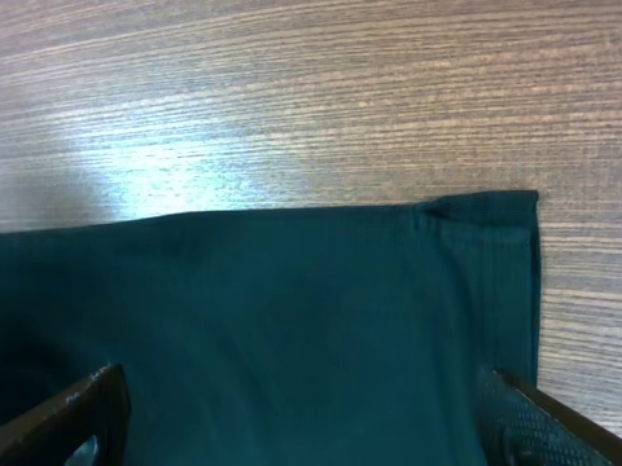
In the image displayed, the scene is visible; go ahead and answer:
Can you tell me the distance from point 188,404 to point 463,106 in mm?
199

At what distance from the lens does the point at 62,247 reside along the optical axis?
0.825 ft

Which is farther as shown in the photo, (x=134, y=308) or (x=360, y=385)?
(x=134, y=308)

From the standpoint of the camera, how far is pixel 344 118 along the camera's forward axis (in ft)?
0.65

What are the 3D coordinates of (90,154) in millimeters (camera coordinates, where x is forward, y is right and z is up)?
(250, -132, 47)

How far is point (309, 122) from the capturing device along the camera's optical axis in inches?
8.00

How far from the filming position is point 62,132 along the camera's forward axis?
0.847ft

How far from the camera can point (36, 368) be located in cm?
25.8

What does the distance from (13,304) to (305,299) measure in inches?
7.68

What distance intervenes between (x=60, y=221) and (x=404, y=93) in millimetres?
216

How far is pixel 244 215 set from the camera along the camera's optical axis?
0.703ft

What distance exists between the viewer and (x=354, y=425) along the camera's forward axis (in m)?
0.19

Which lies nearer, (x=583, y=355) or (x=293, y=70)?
(x=583, y=355)

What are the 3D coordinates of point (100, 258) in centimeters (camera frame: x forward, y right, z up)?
(24.2, -12.1, -1.5)

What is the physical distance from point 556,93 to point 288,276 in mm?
139

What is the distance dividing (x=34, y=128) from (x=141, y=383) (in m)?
0.18

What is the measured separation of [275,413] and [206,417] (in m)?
0.04

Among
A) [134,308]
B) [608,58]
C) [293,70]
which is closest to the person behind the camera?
[608,58]

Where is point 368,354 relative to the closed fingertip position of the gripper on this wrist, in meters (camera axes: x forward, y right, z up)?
(0.096, 0.026, -0.020)

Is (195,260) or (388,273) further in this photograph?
(195,260)

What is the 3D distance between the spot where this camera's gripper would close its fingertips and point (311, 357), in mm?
108

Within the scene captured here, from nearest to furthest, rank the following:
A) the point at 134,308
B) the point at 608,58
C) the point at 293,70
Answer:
the point at 608,58 < the point at 293,70 < the point at 134,308

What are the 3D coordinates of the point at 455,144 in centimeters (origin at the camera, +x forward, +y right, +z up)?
(18.0, 6.2, 3.8)

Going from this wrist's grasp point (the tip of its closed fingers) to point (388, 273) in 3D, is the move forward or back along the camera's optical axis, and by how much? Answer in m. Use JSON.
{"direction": "forward", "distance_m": 0.094}

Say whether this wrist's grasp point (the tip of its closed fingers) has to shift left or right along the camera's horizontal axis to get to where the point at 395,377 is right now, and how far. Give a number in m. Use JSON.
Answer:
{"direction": "right", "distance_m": 0.038}

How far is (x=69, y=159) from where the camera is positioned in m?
0.26

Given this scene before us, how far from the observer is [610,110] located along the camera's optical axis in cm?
16.1
